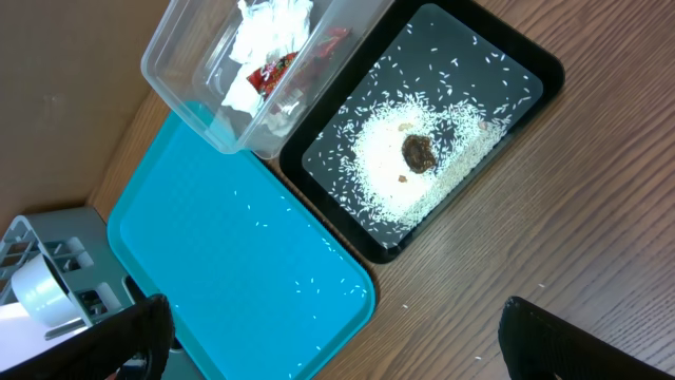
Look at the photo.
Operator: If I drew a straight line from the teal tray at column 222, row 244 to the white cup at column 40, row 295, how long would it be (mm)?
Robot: 258 millimetres.
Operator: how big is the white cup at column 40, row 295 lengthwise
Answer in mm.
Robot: 101 millimetres.
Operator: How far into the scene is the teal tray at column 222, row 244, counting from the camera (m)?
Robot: 0.504 metres.
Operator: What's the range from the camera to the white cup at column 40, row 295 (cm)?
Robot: 47.6 centimetres.
